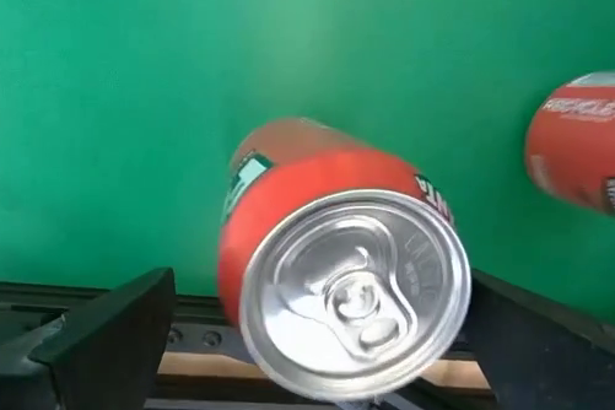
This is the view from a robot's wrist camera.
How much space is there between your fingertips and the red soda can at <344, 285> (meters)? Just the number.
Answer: 0.019
